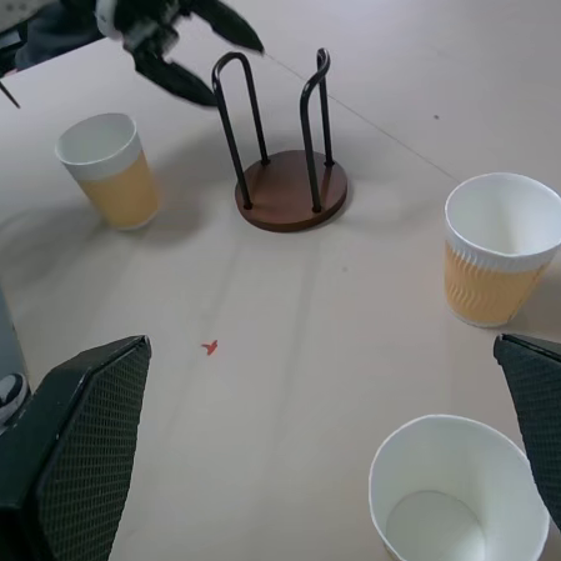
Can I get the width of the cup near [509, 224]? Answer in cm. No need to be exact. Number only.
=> 6
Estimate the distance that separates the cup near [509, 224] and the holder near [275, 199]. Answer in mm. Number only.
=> 197
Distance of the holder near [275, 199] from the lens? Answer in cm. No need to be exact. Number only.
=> 44
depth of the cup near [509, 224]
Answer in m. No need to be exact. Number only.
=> 0.33
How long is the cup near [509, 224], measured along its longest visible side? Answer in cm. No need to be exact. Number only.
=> 10
